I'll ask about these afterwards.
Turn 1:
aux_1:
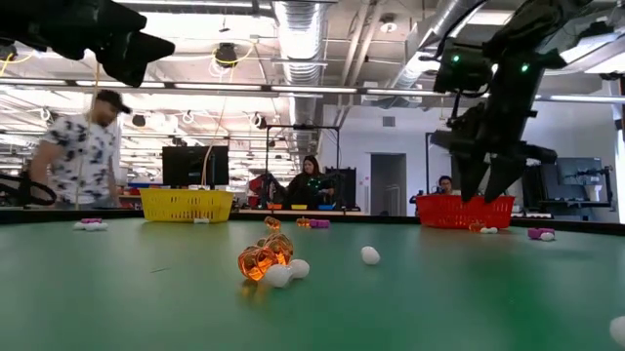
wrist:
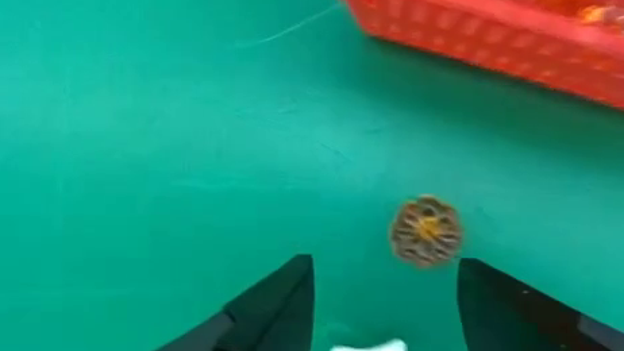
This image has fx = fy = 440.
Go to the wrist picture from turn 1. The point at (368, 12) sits 13.1 centimetres from the camera.
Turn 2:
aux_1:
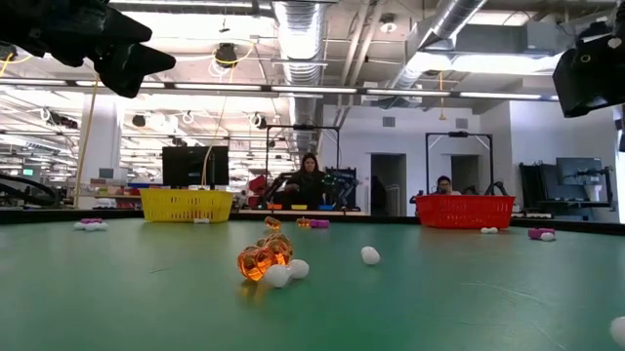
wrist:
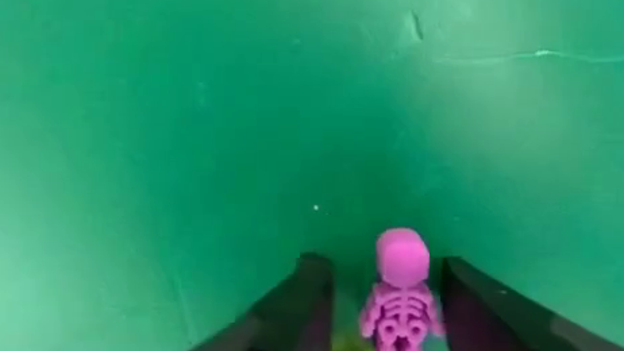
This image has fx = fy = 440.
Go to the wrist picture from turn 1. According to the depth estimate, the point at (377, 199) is 14.9 centimetres from the camera.
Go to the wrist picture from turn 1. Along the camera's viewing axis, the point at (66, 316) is 16.4 centimetres out.
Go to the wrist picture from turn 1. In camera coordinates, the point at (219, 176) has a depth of 16.0 centimetres.
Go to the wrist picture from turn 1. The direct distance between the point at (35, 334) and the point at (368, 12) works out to 16.2 centimetres.
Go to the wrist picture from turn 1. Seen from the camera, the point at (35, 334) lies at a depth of 16.5 centimetres.
